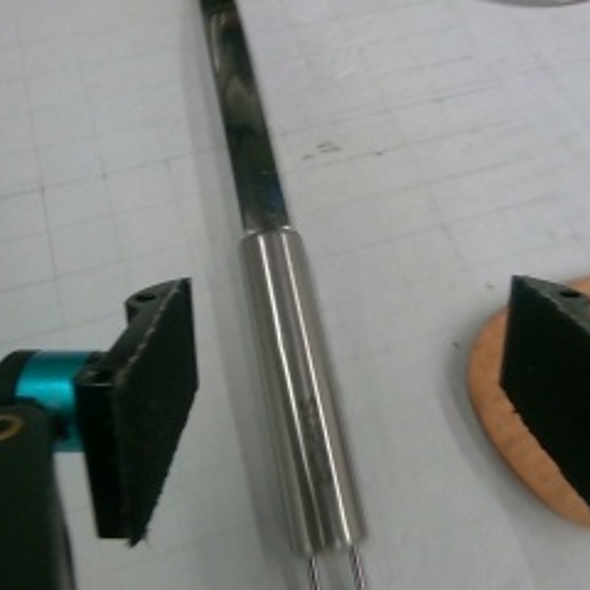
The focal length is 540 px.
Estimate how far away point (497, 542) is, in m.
0.160
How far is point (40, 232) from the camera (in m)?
0.196
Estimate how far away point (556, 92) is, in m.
0.236
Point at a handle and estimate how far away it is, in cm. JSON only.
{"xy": [325, 517], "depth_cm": 14.9}
